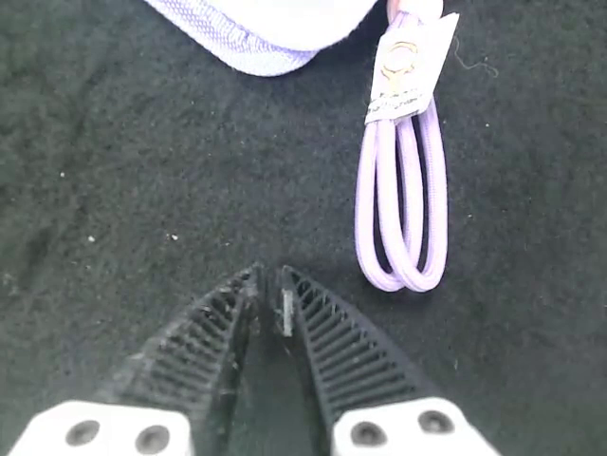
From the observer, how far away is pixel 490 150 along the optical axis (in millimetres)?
166

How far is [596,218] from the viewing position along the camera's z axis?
0.556ft

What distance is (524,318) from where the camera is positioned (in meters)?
0.16

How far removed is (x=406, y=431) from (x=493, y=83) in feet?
0.46

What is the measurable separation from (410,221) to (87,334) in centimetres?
11.5

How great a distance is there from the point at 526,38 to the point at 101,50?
0.16 meters

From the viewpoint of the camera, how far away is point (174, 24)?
0.15 m

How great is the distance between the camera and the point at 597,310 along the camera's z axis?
0.549 feet

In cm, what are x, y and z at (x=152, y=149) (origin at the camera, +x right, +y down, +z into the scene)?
(-5.1, -2.5, 14.9)

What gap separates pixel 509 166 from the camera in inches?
6.54

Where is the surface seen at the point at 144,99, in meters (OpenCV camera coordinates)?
(-0.053, -0.042, 0.149)

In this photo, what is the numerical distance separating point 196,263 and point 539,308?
0.13 meters

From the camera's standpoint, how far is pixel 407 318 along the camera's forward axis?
0.517ft

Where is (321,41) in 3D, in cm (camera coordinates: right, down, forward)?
(0.8, -6.2, 14.7)

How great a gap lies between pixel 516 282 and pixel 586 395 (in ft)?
0.17

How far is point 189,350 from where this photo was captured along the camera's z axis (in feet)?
0.32

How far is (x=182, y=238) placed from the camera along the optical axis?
5.86 inches

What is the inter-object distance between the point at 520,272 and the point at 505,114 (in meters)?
0.06
